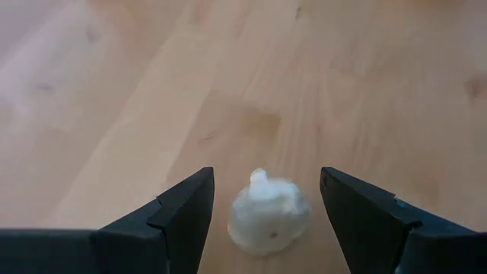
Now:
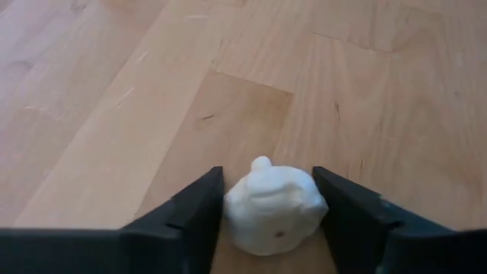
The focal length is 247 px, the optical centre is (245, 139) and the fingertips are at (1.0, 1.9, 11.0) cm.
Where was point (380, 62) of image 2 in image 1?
[357, 87]
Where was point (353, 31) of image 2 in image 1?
[335, 59]
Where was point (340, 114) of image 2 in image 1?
[322, 133]
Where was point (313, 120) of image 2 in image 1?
[298, 139]
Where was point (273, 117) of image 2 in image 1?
[265, 136]
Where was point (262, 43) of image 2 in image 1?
[256, 70]
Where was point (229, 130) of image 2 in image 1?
[227, 147]
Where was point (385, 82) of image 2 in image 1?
[361, 105]
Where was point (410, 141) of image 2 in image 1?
[380, 159]
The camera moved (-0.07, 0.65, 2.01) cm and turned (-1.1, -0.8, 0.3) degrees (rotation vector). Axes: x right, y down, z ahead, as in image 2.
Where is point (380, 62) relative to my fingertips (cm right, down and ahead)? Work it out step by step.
Match in image 1: (357, 87)
Lens distortion: small
Corrected for the turn = (357, 87) rotated by (1.1, 0.8, -0.3) degrees = (361, 81)
Parallax in x = 361 - 380 = -19 px
Pixels from centre = 361 - 245 = 116 px
Depth = (focal length * move right - pixels from centre * move ahead) / parallax = (247 * (-0.07) - 116 * 2.01) / (-19) = (-17.29 - 233.16) / (-19) = -250.45 / (-19) = 13.2 cm
Right of the camera = (x - centre x) * depth / focal length = (380 - 245) * 13.2 / 247 = 7.2 cm
Down from the camera = (y - centre y) * depth / focal length = (62 - 139) * 13.2 / 247 = -4.1 cm
From the fingertips = (right, down, depth) - fingertips = (7.2, -4.1, 13.2) - (1.0, 1.9, 11.0) = (6.2, -6.0, 2.2) cm
Between the fingers? no
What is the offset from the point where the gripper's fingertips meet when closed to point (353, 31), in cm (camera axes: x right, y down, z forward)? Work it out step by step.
Match in image 1: (335, 59)
Lens distortion: small
Corrected for the turn = (335, 59) rotated by (1.1, 0.8, -0.3) degrees = (339, 53)
Parallax in y = 53 - 31 = 22 px
Pixels from centre = 53 - 139 = -86 px
Depth = (focal length * move down - pixels from centre * move ahead) / parallax = (247 * 0.65 - (-86) * 2.01) / 22 = (160.55 - (-172.86)) / 22 = 333.41 / 22 = 15.2 cm
Right of the camera = (x - centre x) * depth / focal length = (353 - 245) * 15.2 / 247 = 6.6 cm
Down from the camera = (y - centre y) * depth / focal length = (31 - 139) * 15.2 / 247 = -6.6 cm
From the fingertips = (right, down, depth) - fingertips = (6.6, -6.6, 15.2) - (1.0, 1.9, 11.0) = (5.6, -8.5, 4.2) cm
Between the fingers? no
